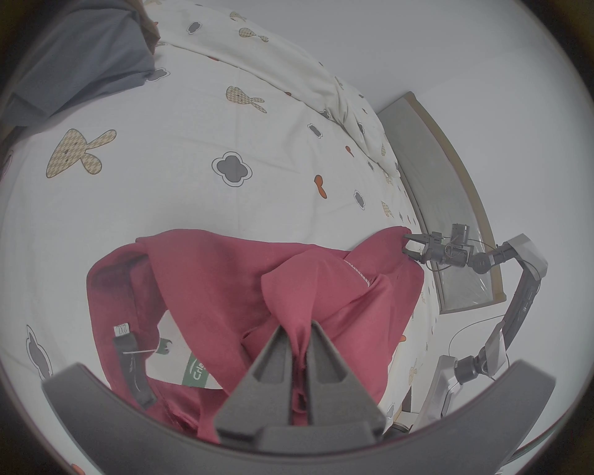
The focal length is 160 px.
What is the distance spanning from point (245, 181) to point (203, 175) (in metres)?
0.05

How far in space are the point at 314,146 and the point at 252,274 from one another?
28.7cm

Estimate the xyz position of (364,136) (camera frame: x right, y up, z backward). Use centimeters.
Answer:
(23.6, 35.3, -47.6)

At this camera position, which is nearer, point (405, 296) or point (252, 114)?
point (252, 114)

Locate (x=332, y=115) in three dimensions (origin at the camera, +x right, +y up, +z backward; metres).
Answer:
(0.113, 0.390, -0.427)

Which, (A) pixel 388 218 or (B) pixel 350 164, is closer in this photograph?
(B) pixel 350 164

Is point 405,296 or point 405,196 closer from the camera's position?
point 405,296

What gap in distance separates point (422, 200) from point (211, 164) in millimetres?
1108

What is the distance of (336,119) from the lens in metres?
0.44

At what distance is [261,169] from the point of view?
0.19 m

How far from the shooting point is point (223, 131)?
6.86 inches

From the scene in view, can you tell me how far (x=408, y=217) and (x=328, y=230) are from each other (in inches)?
25.40

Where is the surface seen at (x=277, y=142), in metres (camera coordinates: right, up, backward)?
(-0.030, 0.153, -0.233)

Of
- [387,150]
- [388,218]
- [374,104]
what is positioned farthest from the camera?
[374,104]

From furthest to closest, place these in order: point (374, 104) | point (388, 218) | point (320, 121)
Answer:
point (374, 104), point (388, 218), point (320, 121)

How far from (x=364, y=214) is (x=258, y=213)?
25.6 cm

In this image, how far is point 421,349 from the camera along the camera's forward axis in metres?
0.38

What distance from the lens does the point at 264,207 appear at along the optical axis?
7.06 inches

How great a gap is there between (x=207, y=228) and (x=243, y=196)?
2.11 inches

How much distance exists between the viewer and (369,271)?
23.2 centimetres

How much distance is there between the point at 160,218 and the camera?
10.8cm

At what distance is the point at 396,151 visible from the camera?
0.93m

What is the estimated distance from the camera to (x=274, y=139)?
23.0cm
